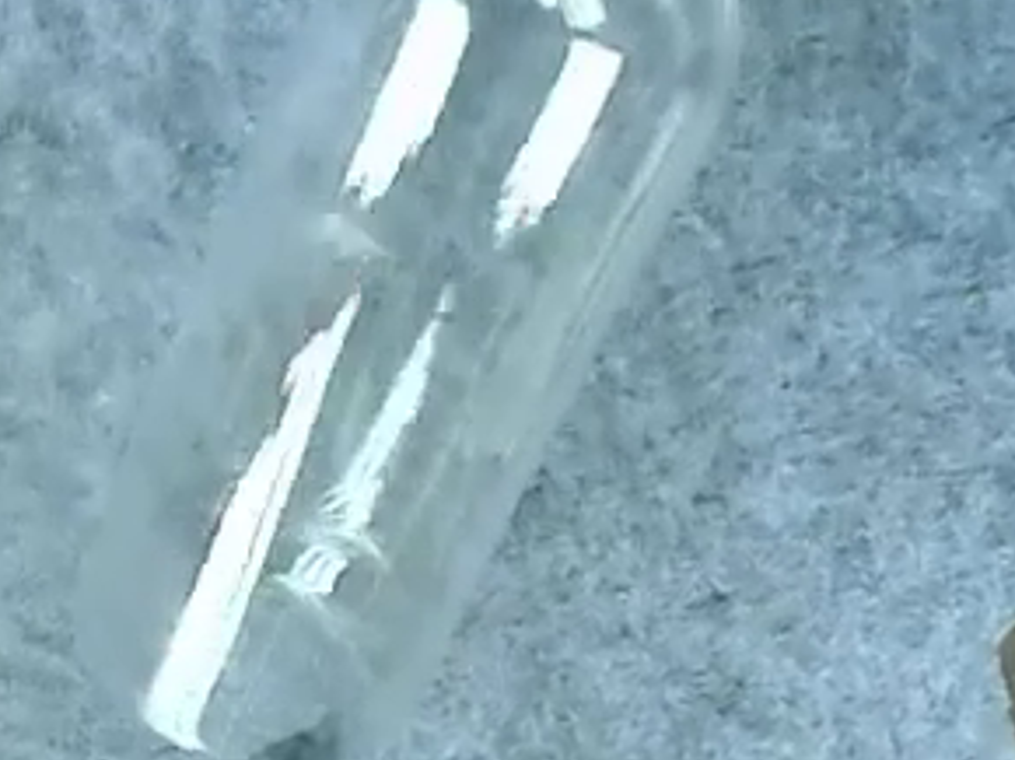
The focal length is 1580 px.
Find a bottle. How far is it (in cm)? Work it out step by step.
Position in the image: (491, 131)
Edges: (265, 123), (611, 307)
Size in the image = sqrt((611 - 265)^2 + (307 - 123)^2) = 392 px
Physical size ≈ 4.6 cm
Depth = focal length * physical size / size in the image = 1580 * 4.6 / 392 = 18.5 cm
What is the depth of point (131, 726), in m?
0.213
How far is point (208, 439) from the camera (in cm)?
19.4
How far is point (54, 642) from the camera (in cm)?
20.7
